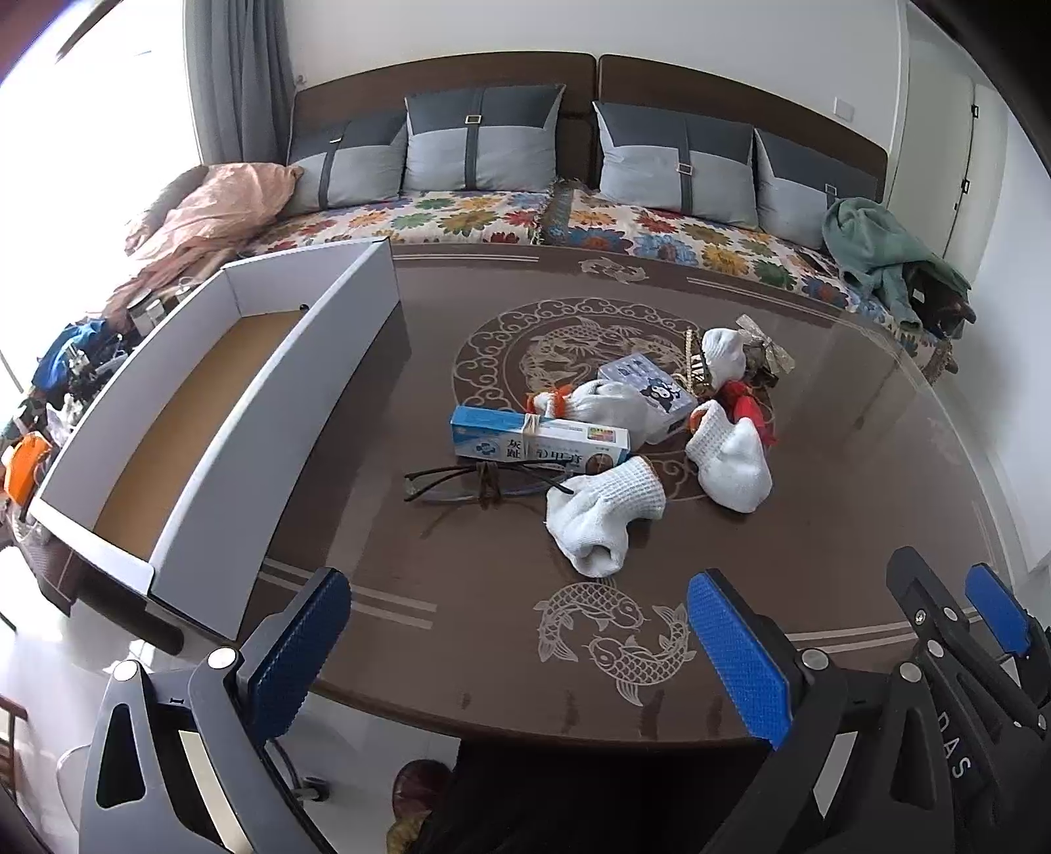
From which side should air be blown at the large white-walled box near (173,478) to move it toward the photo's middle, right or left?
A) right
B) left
B) left
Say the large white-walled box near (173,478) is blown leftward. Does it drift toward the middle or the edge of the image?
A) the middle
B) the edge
B) the edge
